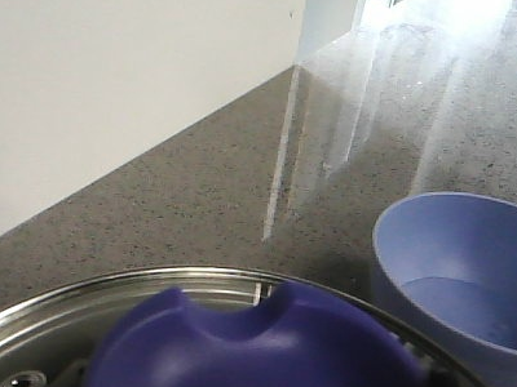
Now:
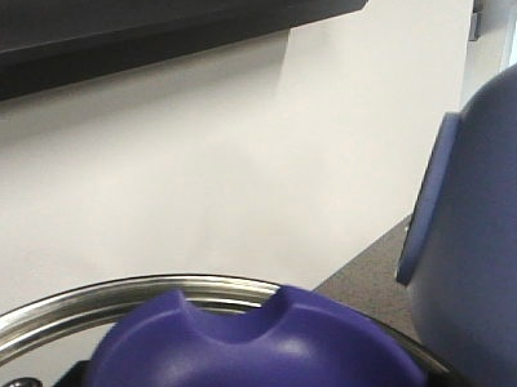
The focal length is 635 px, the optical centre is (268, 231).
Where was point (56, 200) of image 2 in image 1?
out of view
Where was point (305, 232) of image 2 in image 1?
[77, 95]
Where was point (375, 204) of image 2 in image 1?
[193, 70]
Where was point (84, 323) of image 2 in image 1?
moved
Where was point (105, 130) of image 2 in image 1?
out of view
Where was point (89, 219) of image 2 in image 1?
out of view
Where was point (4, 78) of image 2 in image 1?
out of view
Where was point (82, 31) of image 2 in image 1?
out of view
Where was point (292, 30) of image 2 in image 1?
out of view
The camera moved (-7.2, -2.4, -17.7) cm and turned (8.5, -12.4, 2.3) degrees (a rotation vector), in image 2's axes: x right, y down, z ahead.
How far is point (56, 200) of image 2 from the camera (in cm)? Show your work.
In image 1: out of view, so can't triangulate
Depth ≈ 38.5 cm
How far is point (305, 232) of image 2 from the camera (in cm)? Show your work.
In image 1: (77, 95)
Lens distortion: small
Corrected for the turn = (77, 95) rotated by (-8.5, 12.4, -2.3) degrees = (219, 200)
Parallax in x = 219 - 305 = -86 px
Pixels from centre = 219 - 268 = -49 px
Depth = (focal length * move right - pixels from centre * move ahead) / parallax = (635 * (-7.2) - (-49) * (-17.7)) / (-86) = (-4572 - 867.3) / (-86) = -5439.3 / (-86) = 63.2 cm
